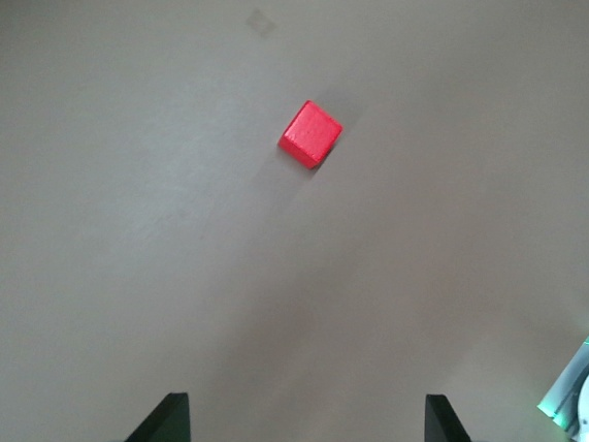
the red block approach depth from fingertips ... 275 mm
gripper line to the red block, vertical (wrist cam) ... up: 167 mm
